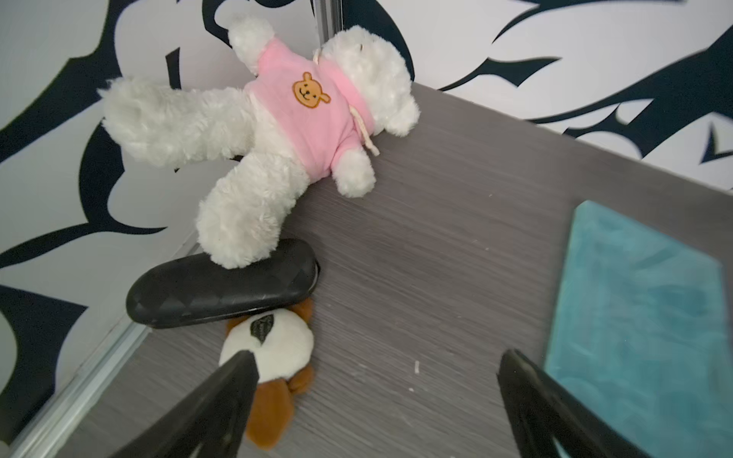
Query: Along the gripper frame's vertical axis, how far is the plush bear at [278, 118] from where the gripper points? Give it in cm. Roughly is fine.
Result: up 6 cm
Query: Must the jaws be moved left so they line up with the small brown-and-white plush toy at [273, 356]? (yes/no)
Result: yes
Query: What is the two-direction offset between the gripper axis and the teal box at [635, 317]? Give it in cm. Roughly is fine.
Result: right 28 cm / down 12 cm
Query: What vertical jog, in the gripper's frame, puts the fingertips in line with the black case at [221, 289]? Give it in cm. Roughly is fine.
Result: down 6 cm
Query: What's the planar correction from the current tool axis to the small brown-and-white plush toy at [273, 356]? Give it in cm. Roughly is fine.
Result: left 8 cm / down 10 cm
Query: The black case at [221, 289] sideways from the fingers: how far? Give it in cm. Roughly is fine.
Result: left 13 cm
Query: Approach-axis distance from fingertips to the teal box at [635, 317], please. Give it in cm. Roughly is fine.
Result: approximately 14 cm
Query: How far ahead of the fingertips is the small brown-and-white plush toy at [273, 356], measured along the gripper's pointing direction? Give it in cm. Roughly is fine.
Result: approximately 8 cm
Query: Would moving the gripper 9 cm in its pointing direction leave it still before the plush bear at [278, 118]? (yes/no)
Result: yes
